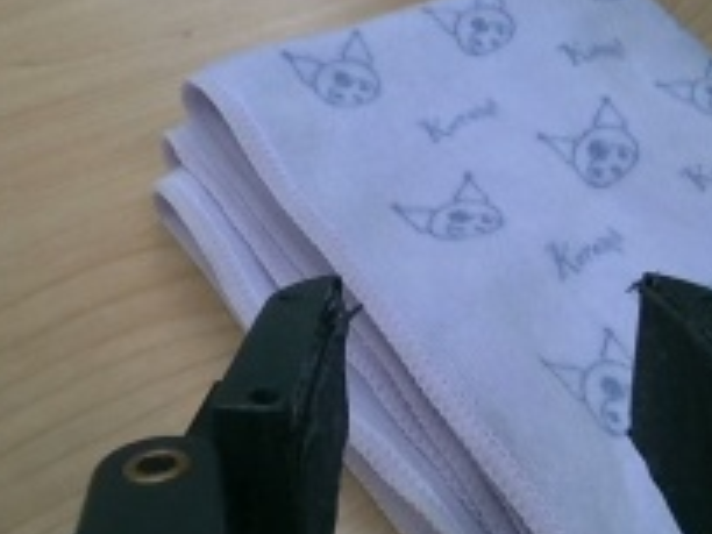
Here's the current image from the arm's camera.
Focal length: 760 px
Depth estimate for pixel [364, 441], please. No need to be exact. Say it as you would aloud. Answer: one hundred fifty-nine millimetres
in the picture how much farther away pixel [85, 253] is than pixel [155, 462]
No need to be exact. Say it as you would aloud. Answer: one hundred forty-seven millimetres
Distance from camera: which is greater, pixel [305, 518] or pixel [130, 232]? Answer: pixel [130, 232]
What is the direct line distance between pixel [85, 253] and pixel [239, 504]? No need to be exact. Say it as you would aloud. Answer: one hundred fifty-nine millimetres
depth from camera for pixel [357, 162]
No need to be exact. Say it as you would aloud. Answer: two hundred three millimetres
